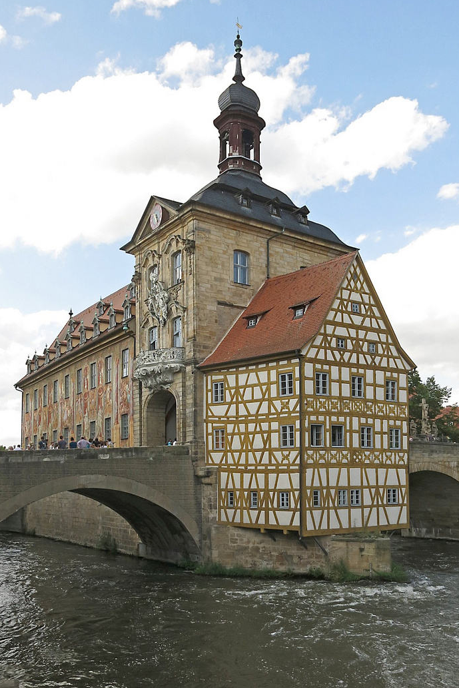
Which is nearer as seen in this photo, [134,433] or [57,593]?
[57,593]

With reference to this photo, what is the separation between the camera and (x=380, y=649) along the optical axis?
16671 mm

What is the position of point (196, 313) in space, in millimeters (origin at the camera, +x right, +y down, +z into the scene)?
(-1343, -1237, 28878)

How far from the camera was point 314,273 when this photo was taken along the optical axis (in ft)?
93.4

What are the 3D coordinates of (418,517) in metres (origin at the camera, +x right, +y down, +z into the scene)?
(10.45, 9.57, 39.70)

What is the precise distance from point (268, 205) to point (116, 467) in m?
14.4

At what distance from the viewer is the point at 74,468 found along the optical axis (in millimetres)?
24294

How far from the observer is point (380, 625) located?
18.6 meters

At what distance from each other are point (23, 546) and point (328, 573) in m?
20.1

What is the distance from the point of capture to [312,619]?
19247mm

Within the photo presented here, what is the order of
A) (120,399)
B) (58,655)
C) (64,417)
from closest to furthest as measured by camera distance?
(58,655), (120,399), (64,417)

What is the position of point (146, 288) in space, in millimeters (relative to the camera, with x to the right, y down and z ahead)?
(-3798, -2543, 32908)

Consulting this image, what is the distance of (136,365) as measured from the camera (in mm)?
32025

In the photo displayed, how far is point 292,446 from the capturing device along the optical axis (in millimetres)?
24783

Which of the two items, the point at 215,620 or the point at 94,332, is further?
the point at 94,332

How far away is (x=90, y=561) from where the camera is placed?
101 ft

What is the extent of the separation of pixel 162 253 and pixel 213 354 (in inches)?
225

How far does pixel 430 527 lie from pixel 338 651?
24473 mm

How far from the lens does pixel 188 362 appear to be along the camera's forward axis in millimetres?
28657

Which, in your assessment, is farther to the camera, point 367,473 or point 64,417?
point 64,417

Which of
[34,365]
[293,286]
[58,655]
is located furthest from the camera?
[34,365]

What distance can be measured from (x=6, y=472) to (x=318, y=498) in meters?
10.3

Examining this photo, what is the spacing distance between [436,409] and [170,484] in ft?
91.1
